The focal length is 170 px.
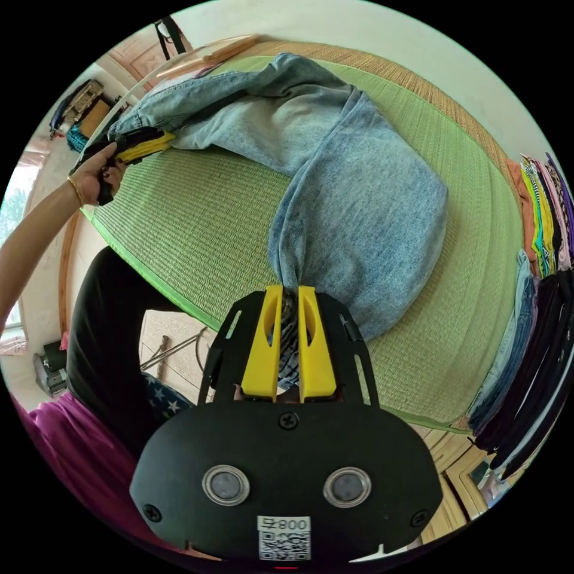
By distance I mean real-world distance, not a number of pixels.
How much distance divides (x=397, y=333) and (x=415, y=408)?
10.4 centimetres

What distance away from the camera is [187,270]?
157 millimetres

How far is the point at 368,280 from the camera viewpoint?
14.0cm

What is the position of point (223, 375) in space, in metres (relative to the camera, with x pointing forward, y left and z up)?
(0.062, 0.027, -0.035)

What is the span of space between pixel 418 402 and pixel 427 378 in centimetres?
3.2

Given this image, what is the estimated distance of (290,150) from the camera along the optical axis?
140mm

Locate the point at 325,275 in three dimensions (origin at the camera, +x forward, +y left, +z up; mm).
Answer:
(142, -31, 14)

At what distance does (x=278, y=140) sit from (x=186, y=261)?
0.166 meters

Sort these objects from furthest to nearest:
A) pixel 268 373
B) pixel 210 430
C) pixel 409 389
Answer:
pixel 409 389
pixel 268 373
pixel 210 430

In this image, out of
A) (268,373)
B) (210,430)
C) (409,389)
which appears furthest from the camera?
(409,389)

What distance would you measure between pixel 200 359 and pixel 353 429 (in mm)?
990

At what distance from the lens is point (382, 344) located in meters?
0.142

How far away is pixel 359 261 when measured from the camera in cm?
13.9

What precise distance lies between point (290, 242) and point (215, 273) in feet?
0.261

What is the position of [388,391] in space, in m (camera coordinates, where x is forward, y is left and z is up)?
(0.139, -0.104, -0.104)

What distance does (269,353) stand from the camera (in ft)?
0.237

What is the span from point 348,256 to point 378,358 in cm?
10.1

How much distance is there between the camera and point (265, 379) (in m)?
0.062

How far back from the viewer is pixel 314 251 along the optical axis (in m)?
0.141

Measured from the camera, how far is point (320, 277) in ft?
0.467

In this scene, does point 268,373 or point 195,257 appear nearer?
point 268,373

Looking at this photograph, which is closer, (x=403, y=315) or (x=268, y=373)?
(x=268, y=373)

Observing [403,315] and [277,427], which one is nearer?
[277,427]
